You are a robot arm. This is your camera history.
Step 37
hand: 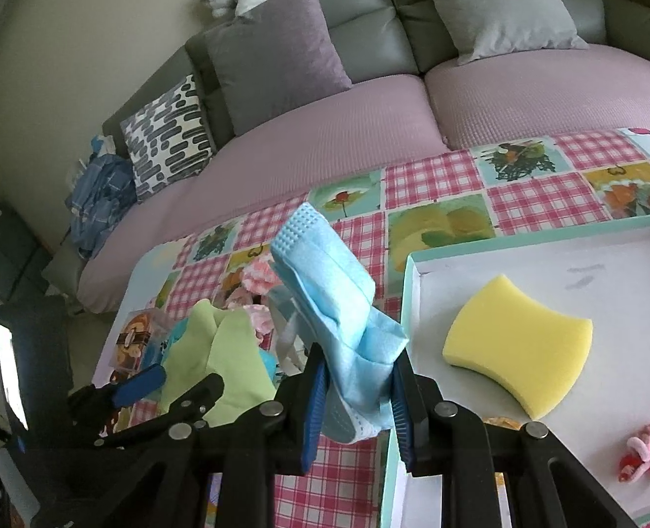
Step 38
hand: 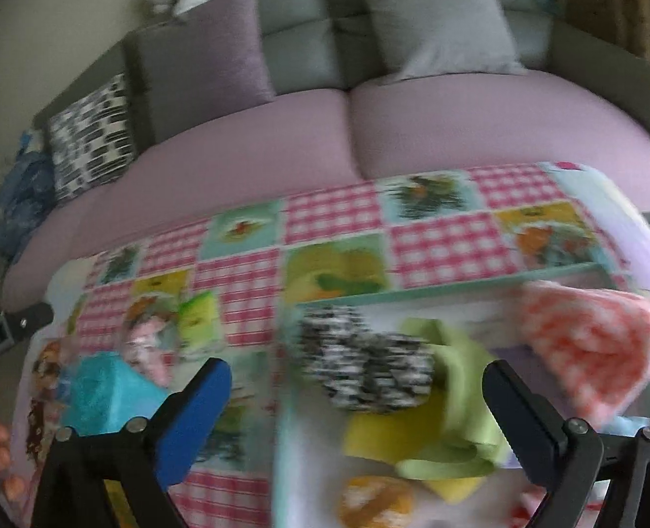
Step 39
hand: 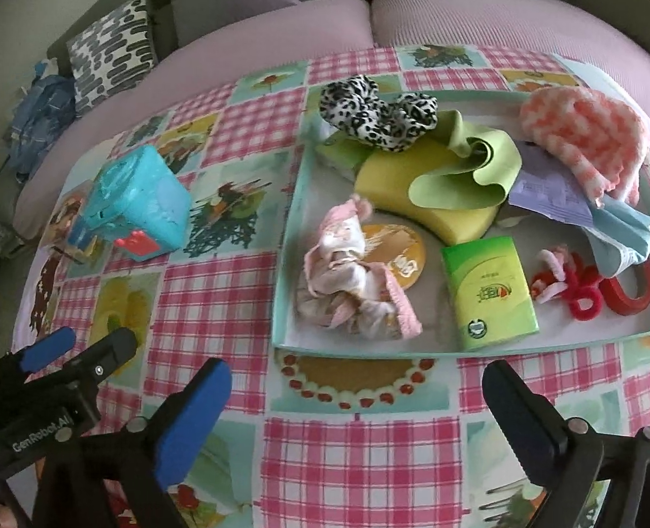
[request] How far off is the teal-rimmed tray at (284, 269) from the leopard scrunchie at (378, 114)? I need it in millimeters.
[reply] About 130 mm.
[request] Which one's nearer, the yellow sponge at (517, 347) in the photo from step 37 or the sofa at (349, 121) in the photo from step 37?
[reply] The yellow sponge.
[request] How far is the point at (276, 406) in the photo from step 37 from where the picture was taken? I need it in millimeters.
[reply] About 80 mm.
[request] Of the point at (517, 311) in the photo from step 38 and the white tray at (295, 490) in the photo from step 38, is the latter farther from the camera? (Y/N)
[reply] N.
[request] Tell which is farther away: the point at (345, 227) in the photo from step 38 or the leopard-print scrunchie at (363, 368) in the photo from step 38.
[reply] The point at (345, 227) in the photo from step 38.
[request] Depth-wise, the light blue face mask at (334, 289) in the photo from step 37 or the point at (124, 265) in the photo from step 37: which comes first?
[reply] The light blue face mask at (334, 289) in the photo from step 37.
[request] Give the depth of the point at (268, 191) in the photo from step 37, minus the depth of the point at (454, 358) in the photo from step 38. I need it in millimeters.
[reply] 381 mm.
